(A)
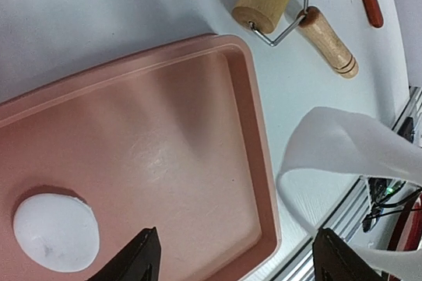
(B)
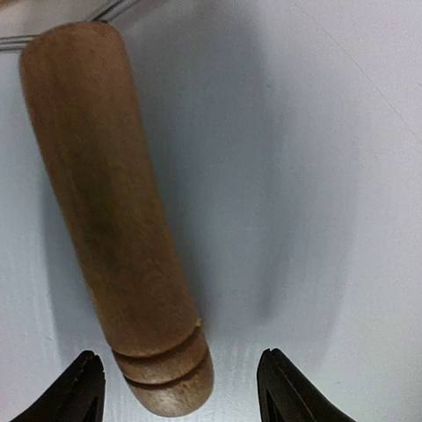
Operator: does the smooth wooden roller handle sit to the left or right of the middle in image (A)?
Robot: right
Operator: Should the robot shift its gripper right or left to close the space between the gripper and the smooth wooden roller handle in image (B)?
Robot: left
